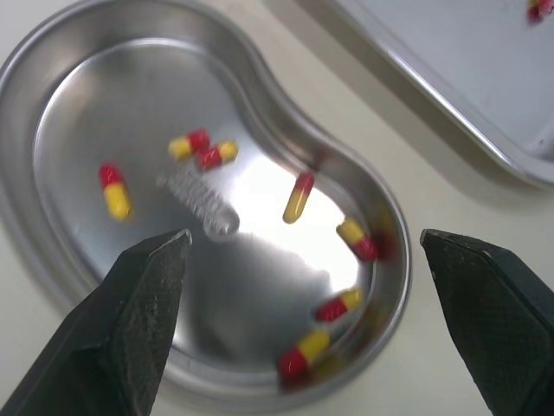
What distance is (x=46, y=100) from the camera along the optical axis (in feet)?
0.484

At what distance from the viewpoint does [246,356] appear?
13.4 cm

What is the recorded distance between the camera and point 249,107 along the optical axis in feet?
0.527

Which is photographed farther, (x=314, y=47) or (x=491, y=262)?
(x=314, y=47)

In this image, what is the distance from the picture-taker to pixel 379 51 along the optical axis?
6.17 inches

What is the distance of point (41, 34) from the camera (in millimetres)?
137

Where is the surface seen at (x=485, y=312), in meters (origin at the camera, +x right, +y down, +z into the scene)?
(0.044, 0.022, 0.073)

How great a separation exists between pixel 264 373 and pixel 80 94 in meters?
0.144

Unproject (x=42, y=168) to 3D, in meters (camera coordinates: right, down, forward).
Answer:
(-0.100, -0.017, 0.143)

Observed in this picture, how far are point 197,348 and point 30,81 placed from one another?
129 millimetres

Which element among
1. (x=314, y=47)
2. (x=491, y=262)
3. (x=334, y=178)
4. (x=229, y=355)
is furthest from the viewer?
(x=314, y=47)

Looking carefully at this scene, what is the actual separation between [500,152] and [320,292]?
9.8 centimetres

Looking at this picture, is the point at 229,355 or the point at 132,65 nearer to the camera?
the point at 229,355

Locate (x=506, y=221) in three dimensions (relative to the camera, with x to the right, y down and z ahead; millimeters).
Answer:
(113, 6, 168)

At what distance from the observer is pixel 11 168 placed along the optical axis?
0.130 metres

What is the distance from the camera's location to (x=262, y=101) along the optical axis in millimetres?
151

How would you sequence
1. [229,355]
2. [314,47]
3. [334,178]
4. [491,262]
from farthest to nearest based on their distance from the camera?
[314,47] > [334,178] > [229,355] > [491,262]

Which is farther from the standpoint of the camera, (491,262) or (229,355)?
(229,355)

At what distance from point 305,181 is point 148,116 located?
0.078 metres

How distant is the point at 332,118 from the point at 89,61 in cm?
11.8

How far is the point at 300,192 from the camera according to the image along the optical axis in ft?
0.497

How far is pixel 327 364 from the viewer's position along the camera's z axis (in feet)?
0.418

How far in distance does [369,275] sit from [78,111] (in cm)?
14.7
